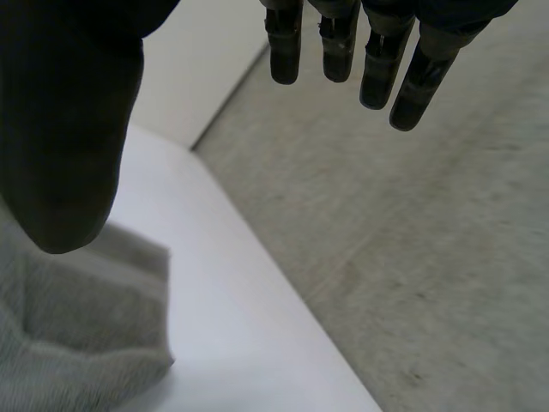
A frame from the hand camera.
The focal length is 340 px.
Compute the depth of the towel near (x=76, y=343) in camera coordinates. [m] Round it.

around 0.27 metres

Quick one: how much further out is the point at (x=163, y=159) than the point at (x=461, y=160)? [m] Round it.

around 0.21 metres

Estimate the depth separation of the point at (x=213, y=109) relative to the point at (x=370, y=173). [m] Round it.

around 0.30 metres

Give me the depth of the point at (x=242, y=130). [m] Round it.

around 0.89 metres

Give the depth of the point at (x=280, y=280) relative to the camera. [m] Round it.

around 0.66 metres

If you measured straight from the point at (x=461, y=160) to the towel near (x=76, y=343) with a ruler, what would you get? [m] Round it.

around 0.57 metres

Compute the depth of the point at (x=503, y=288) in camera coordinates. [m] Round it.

around 0.47 metres

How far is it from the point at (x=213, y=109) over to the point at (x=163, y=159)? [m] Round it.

around 0.26 metres

